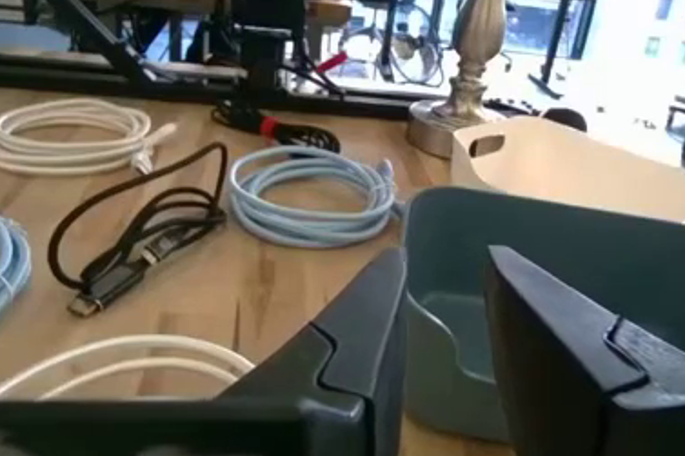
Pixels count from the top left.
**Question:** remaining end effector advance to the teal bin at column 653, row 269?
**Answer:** 24.9 centimetres

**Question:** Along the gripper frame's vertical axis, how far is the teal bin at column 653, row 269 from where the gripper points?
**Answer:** 13.7 centimetres down

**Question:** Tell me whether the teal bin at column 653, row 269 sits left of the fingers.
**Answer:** no

